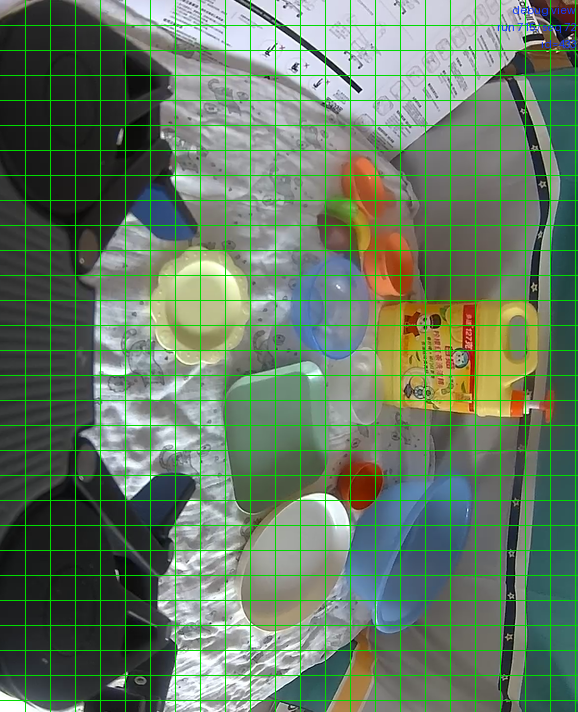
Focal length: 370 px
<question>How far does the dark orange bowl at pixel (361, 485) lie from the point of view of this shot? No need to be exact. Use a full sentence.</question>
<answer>The dark orange bowl at pixel (361, 485) appears at a camera distance of 47 cm.</answer>
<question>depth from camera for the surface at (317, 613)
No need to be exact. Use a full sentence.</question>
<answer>From where the picture was taken, the surface at (317, 613) is about 44 cm away.</answer>
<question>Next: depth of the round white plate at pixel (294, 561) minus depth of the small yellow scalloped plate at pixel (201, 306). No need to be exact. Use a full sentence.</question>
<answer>The depth offset of the round white plate at pixel (294, 561) relative to the small yellow scalloped plate at pixel (201, 306) is 9 cm.</answer>
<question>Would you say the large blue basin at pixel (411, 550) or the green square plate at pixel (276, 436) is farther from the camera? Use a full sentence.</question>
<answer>Given the large blue basin at pixel (411, 550) and the green square plate at pixel (276, 436), the farther one from the lens is the large blue basin.</answer>
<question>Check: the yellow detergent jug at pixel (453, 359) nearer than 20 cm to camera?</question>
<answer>No.</answer>
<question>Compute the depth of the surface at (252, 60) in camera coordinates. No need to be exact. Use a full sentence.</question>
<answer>The surface at (252, 60) is at a depth of 35 cm.</answer>
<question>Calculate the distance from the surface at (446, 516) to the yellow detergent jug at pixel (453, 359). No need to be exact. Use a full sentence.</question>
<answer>The straight-line distance between the surface at (446, 516) and the yellow detergent jug at pixel (453, 359) is 32 cm.</answer>
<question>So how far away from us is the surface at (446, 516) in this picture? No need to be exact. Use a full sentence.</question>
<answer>Looking through the camera, the surface at (446, 516) is about 56 cm away.</answer>
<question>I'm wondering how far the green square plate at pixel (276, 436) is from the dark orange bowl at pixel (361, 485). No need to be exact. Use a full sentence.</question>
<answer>A string stretched from the dark orange bowl at pixel (361, 485) to the green square plate at pixel (276, 436) would measure 17 cm.</answer>
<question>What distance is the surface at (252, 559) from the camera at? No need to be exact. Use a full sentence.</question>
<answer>The surface at (252, 559) sits 35 cm from the camera.</answer>
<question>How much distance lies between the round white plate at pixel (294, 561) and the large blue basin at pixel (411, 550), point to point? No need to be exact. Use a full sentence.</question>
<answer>From the round white plate at pixel (294, 561) to the large blue basin at pixel (411, 550) it is 31 cm.</answer>
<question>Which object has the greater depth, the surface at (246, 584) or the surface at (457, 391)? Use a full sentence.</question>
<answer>For the surface at (246, 584) versus the surface at (457, 391), the deeper object is the surface at (457, 391).</answer>
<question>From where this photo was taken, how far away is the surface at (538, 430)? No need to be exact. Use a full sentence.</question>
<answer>In camera coordinates, the surface at (538, 430) has a depth of 48 cm.</answer>
